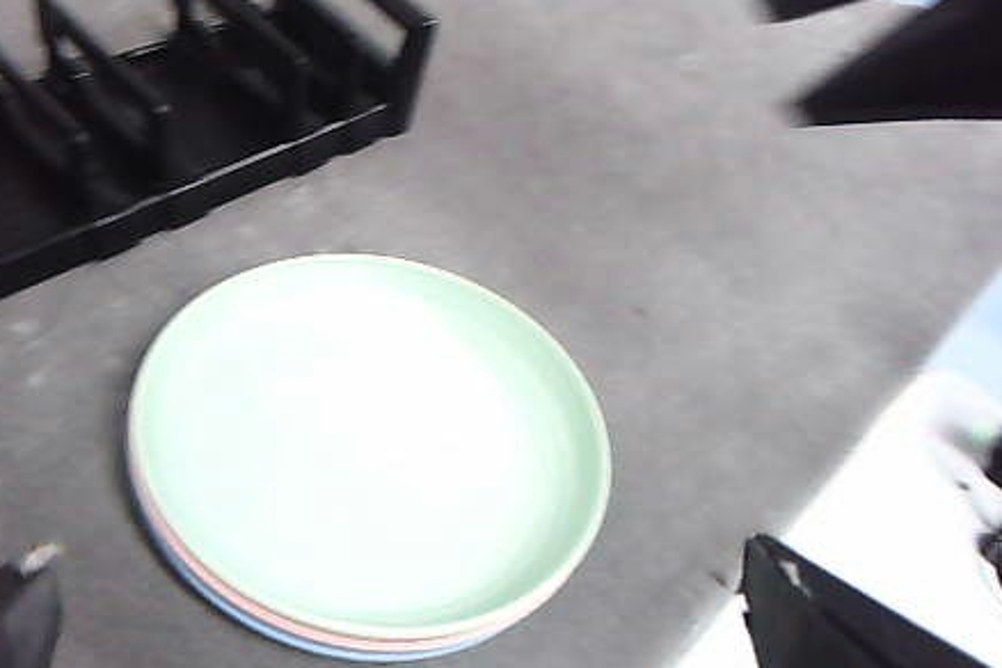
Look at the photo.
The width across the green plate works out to 21.2 centimetres.
